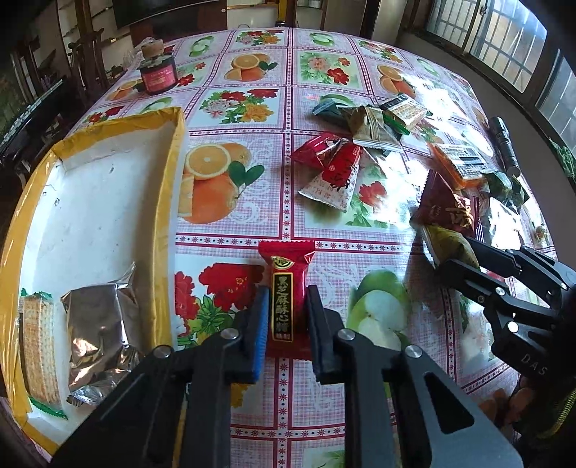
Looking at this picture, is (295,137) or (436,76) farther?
(436,76)

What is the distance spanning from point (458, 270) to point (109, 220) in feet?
0.842

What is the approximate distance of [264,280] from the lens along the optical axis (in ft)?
0.428

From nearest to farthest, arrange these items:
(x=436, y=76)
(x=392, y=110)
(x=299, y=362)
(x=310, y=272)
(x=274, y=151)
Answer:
1. (x=299, y=362)
2. (x=310, y=272)
3. (x=274, y=151)
4. (x=392, y=110)
5. (x=436, y=76)

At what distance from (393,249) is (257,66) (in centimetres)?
32.4

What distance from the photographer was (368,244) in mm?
146

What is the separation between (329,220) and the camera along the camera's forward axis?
153 mm

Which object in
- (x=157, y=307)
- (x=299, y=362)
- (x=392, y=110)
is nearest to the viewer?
(x=157, y=307)

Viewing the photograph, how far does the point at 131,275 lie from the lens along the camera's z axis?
0.384 feet

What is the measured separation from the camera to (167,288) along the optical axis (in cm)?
10.7

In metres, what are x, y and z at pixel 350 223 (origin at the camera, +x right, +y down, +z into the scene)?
(0.045, -0.010, 0.153)

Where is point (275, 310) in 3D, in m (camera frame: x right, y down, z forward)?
(-0.005, 0.036, 0.105)

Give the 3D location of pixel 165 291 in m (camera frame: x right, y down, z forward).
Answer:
(-0.063, 0.028, 0.101)

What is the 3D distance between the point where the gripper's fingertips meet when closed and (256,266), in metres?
0.025

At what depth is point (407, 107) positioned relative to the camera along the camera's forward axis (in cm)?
21.8

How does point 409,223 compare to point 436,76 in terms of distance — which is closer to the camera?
point 409,223

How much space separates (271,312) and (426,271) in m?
0.116

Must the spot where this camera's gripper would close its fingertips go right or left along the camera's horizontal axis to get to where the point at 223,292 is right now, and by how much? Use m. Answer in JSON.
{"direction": "left", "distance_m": 0.037}

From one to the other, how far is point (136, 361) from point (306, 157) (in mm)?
176

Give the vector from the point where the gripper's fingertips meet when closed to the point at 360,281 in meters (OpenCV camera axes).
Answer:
(0.048, -0.007, 0.003)

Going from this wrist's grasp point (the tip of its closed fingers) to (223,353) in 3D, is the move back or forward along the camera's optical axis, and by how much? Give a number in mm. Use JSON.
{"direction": "back", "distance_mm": 63}

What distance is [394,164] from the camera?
188 mm

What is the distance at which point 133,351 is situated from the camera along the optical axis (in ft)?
0.279

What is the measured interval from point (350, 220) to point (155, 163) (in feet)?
0.568

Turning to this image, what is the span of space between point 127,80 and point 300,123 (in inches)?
15.85

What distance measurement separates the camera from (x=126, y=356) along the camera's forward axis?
80mm
